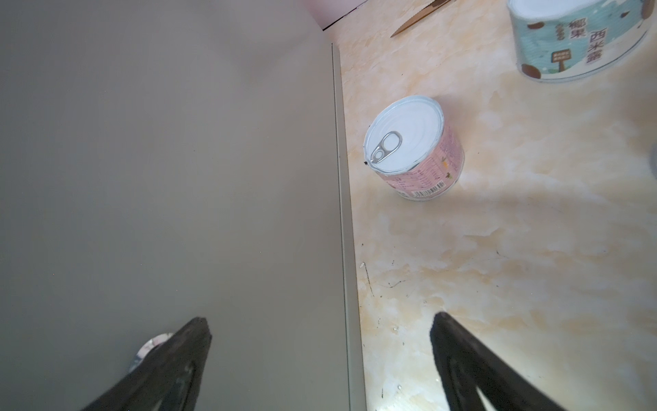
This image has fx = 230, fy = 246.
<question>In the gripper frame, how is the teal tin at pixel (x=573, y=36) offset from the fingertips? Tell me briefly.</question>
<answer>Shift 7.2 inches right, 4.2 inches up and 5.0 inches forward.</answer>
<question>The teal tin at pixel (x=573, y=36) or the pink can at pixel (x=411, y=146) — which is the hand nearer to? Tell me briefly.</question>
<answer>The pink can.</answer>
